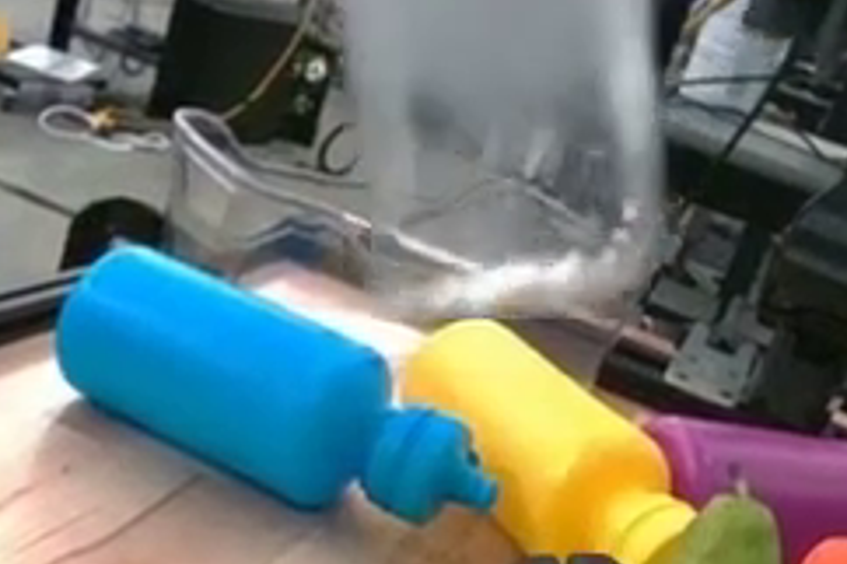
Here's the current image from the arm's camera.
Which side should I shove the blue bottle @ (194, 359) from, right or left, so it slides out of the frame across the closer side edge?
Right.

Suppose the blue bottle @ (194, 359) slid a tiny bit right within the picture. Would its on-screen distance from the yellow bottle @ (575, 464) grow?
No.

